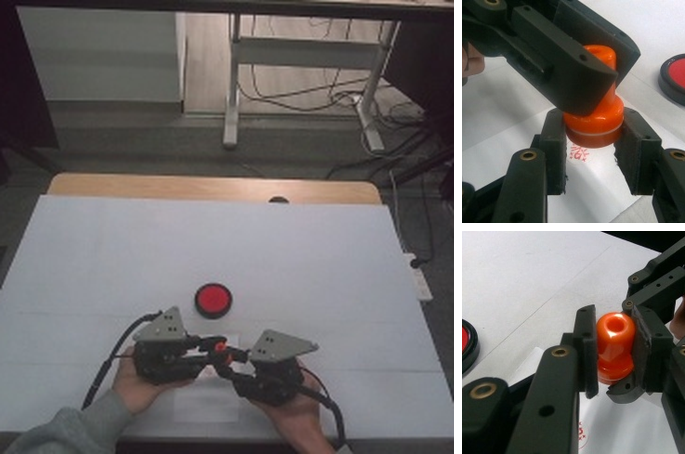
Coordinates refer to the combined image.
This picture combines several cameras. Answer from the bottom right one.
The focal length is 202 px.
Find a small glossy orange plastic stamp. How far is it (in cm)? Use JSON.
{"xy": [614, 346], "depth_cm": 9.6}
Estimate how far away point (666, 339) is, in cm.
8.0
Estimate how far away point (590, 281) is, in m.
0.289
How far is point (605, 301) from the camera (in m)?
0.265
